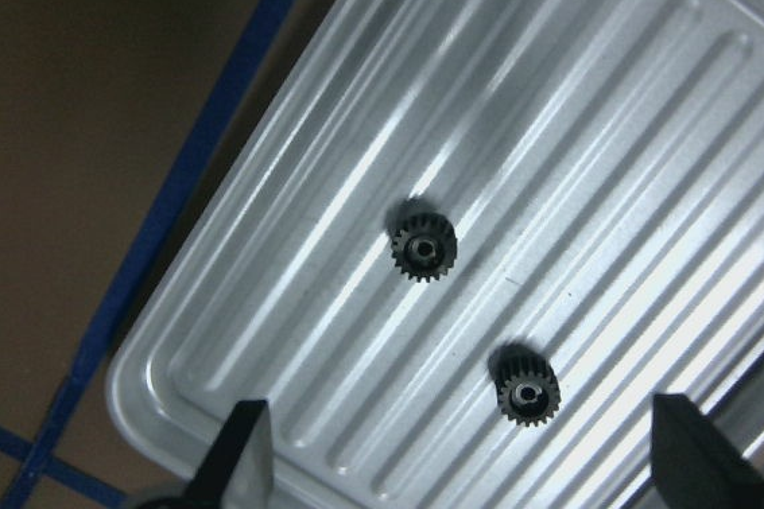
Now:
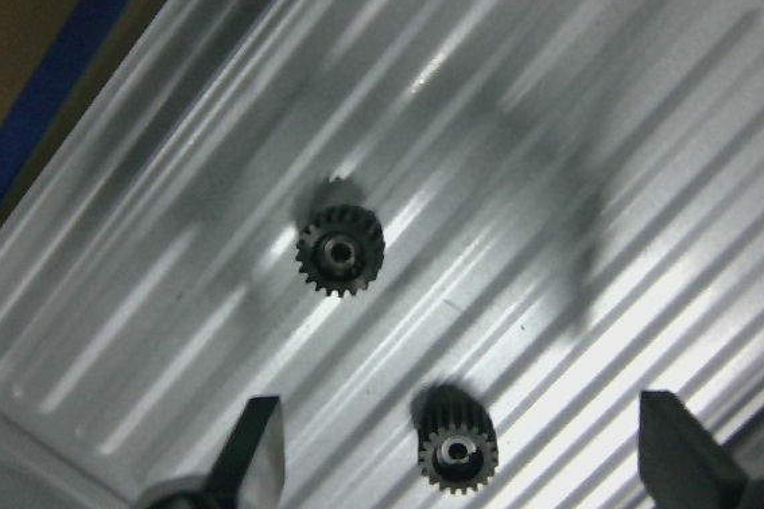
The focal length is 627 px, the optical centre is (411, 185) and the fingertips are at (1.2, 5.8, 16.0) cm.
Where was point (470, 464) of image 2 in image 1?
[539, 402]
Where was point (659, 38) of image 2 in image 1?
[654, 63]
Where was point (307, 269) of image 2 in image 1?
[401, 264]
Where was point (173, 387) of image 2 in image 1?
[305, 362]
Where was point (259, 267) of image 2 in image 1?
[363, 265]
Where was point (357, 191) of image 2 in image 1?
[432, 202]
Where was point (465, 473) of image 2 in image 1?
[536, 409]
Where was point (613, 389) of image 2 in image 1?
[648, 337]
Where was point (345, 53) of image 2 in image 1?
[414, 100]
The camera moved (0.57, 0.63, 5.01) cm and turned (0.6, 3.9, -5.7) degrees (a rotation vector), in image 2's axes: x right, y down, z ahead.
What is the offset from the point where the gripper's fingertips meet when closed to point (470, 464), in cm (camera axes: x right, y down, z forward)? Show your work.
In image 1: (539, 402)
Lens distortion: small
Without the rotation = (539, 402) rotated by (-0.6, -3.9, 5.7) degrees = (473, 417)
Shift in y = 417 - 464 = -47 px
Pixels from centre = 417 - 185 = 232 px
Depth = (focal length * move down - pixels from centre * move ahead) / shift = (627 * 0.63 - 232 * 5.01) / (-47) = (395.01 - 1162.32) / (-47) = -767.31 / (-47) = 16.3 cm
Right of the camera = (x - centre x) * depth / focal length = (470 - 411) * 16.3 / 627 = 1.5 cm
Down from the camera = (y - centre y) * depth / focal length = (464 - 185) * 16.3 / 627 = 7.3 cm
Offset = (right, down, depth) - fingertips = (1.5, 7.3, 16.3) - (1.2, 5.8, 16.0) = (0.3, 1.5, 0.3) cm
Would the fingertips close on that exact spot? maybe
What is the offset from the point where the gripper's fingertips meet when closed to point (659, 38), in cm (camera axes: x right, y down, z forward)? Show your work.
In image 1: (654, 63)
Lens distortion: small
Without the rotation = (654, 63) rotated by (-0.6, -3.9, 5.7) degrees = (616, 95)
Shift in y = 95 - 38 = 57 px
Pixels from centre = 95 - 185 = -90 px
Depth = (focal length * move down - pixels from centre * move ahead) / shift = (627 * 0.63 - (-90) * 5.01) / 57 = (395.01 - (-450.9)) / 57 = 845.91 / 57 = 14.8 cm
Right of the camera = (x - centre x) * depth / focal length = (659 - 411) * 14.8 / 627 = 5.9 cm
Down from the camera = (y - centre y) * depth / focal length = (38 - 185) * 14.8 / 627 = -3.5 cm
Offset = (right, down, depth) - fingertips = (5.9, -3.5, 14.8) - (1.2, 5.8, 16.0) = (4.7, -9.3, -1.2) cm
Would the fingertips close on that exact spot? no
